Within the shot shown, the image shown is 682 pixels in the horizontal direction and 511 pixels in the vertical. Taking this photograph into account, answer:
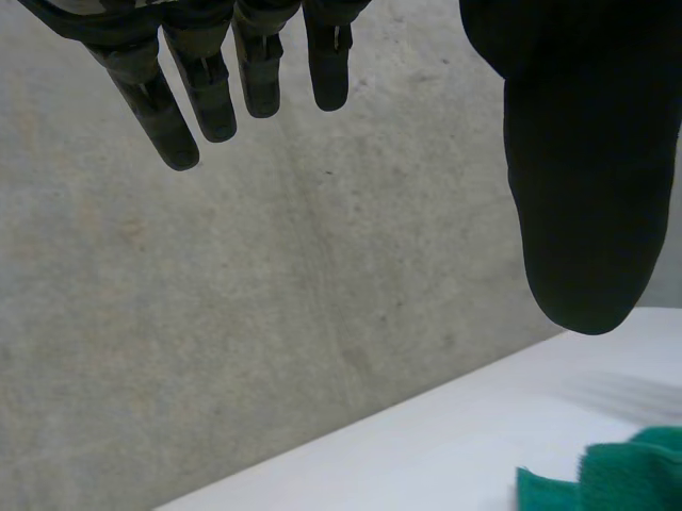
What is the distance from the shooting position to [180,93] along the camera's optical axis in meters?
0.66

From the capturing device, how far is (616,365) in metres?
0.64

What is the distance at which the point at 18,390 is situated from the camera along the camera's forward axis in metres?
0.58

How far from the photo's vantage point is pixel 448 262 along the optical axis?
794mm

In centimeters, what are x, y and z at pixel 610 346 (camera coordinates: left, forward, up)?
(-46.8, 72.4, -15.3)

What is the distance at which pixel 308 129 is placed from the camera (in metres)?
0.73

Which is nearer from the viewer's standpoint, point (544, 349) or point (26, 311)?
point (26, 311)

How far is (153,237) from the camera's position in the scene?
0.64 metres

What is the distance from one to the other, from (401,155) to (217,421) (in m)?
0.56

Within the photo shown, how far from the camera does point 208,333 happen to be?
25.83 inches

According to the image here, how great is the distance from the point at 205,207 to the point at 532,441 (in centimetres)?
56.7

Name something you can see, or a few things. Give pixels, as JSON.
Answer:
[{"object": "towel", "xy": [618, 473]}]

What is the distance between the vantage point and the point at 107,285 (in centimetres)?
61.6

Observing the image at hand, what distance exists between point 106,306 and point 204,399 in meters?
0.20

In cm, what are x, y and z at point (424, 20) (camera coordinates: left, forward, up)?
(-16.2, 81.3, 46.8)

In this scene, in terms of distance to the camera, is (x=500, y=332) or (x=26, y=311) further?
(x=500, y=332)

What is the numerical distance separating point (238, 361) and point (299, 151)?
36.5cm
